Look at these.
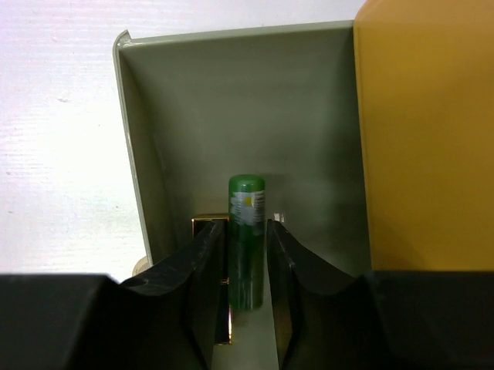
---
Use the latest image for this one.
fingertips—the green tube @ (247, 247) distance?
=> 0.5 inches from the fingertips.
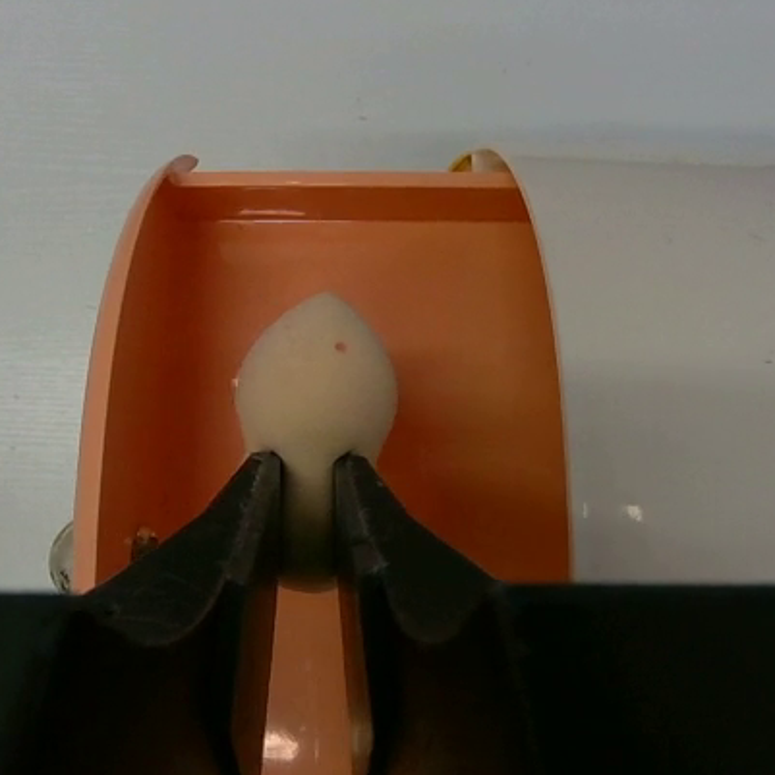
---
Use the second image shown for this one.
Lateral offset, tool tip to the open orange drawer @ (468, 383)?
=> Should be 1.7 inches right.
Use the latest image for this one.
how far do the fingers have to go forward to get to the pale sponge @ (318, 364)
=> 0.8 inches along the approach axis.
